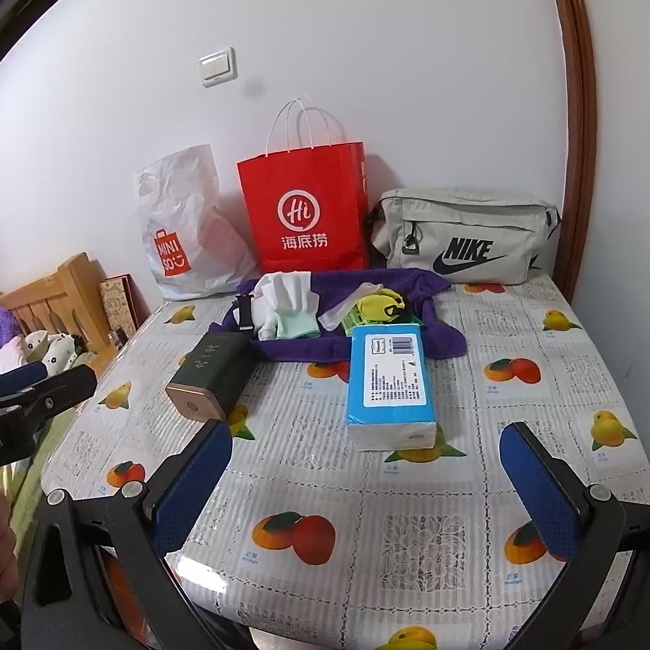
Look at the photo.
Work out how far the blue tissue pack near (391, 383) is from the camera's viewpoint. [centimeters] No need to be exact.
34 centimeters.
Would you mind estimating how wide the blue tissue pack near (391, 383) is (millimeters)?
89 millimeters.
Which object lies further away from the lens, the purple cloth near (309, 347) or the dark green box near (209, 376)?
The purple cloth.
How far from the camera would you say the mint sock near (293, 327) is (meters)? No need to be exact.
0.50 meters.
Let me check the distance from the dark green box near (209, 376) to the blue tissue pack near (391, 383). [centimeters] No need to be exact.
22 centimeters.
